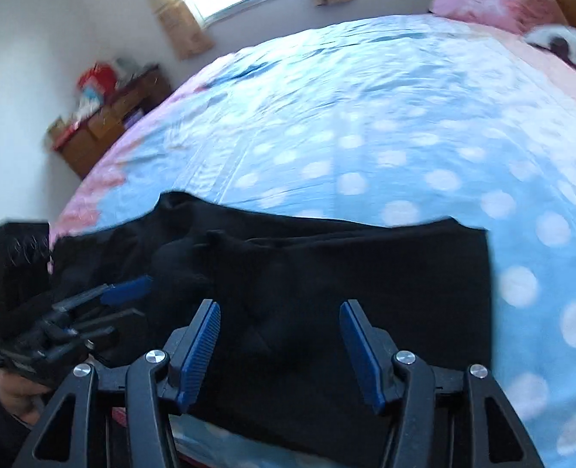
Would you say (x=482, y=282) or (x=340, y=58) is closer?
(x=482, y=282)

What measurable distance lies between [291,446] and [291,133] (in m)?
0.367

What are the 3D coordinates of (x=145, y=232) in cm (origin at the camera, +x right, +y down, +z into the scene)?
(-18.2, -0.2, 30.4)

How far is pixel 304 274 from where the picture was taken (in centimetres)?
19.0

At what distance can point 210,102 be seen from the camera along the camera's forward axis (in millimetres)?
626

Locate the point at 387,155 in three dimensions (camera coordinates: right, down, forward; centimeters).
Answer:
(10.6, -8.3, 25.8)

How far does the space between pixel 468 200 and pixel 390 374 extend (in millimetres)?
183

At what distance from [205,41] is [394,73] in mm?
2171

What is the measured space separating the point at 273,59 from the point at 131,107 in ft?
5.639

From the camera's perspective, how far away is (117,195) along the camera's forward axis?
47.6 centimetres

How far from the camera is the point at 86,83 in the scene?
1.595 metres

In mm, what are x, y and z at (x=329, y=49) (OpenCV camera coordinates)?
(127, -533, 623)

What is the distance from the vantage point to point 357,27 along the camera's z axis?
825 millimetres

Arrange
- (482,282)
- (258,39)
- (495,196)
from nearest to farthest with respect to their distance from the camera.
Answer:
(482,282), (495,196), (258,39)

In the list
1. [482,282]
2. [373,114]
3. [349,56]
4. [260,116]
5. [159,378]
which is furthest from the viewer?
[349,56]

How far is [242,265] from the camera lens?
21.1 centimetres

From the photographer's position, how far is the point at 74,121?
56.50 inches

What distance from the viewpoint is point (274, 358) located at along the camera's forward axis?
0.167m

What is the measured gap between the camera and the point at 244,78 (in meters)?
0.678

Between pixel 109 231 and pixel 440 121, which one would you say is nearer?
pixel 440 121

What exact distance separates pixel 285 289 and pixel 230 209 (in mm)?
124

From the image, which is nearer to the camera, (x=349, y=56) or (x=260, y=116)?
(x=260, y=116)

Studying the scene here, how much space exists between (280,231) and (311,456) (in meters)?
0.180
